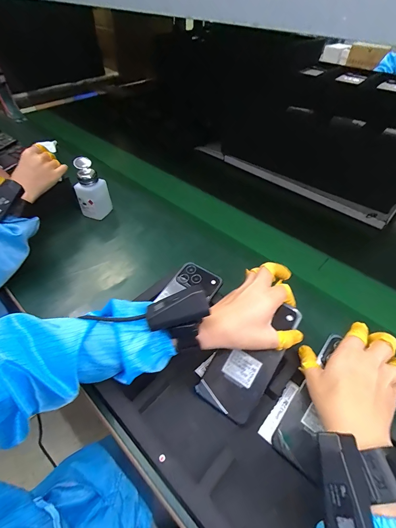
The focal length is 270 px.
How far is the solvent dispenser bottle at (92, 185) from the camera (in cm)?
61.4
